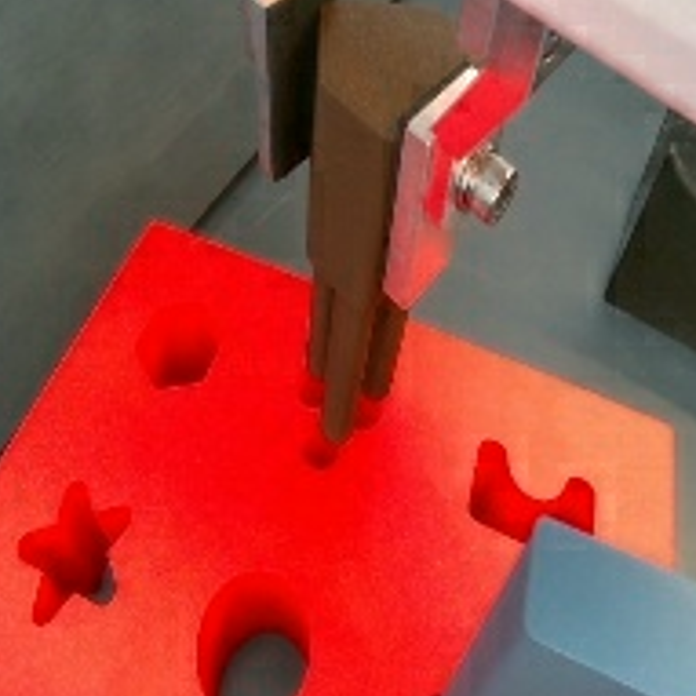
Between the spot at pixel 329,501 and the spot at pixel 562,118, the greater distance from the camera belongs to the spot at pixel 562,118.
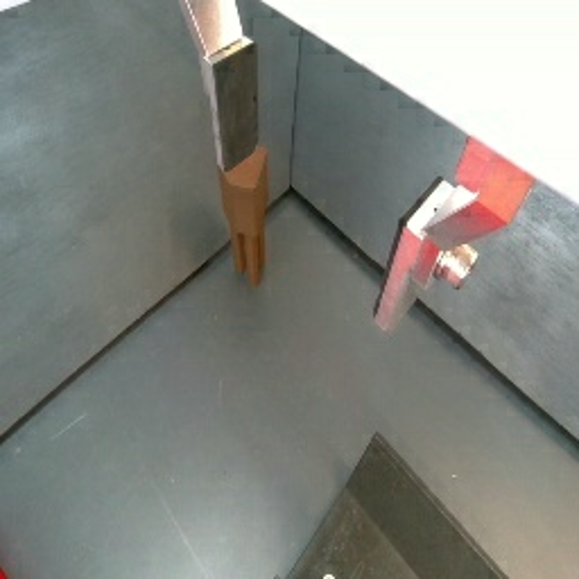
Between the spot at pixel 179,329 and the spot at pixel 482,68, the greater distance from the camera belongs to the spot at pixel 179,329.
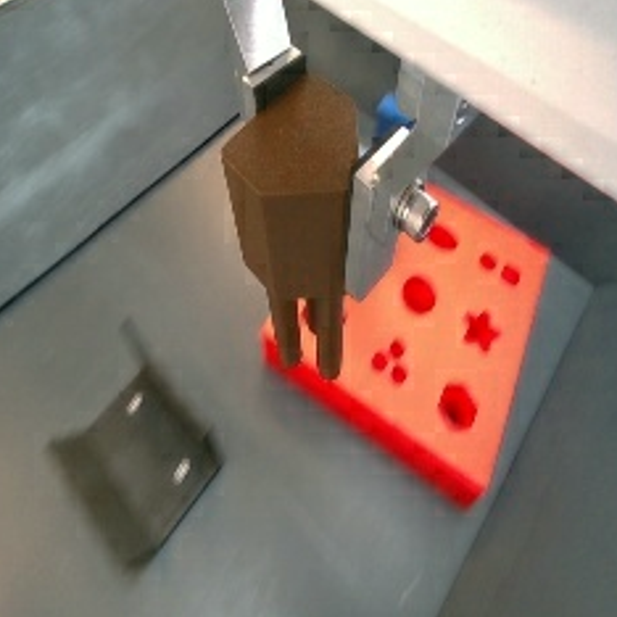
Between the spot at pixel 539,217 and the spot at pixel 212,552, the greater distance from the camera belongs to the spot at pixel 539,217.
